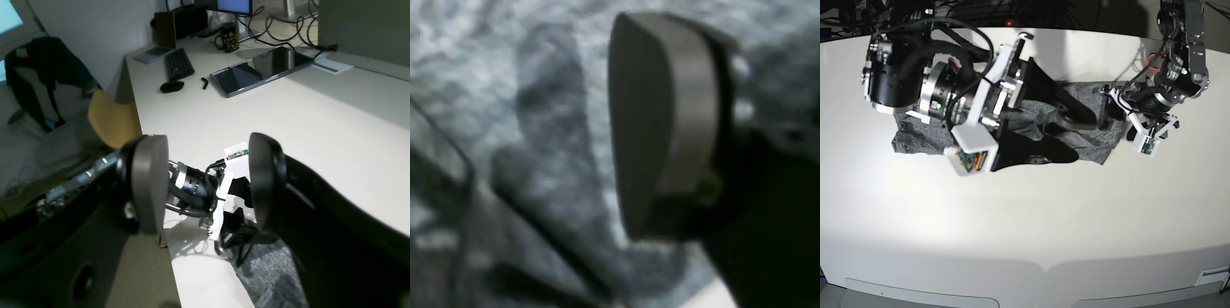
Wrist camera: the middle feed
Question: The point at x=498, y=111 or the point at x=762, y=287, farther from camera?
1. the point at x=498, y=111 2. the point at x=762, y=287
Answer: 1

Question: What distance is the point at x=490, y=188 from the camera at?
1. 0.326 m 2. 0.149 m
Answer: 2

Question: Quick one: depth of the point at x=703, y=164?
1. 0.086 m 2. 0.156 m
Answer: 1

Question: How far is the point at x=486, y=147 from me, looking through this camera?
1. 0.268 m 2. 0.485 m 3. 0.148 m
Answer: 3

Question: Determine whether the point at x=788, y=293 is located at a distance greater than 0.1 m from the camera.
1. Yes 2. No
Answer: 2

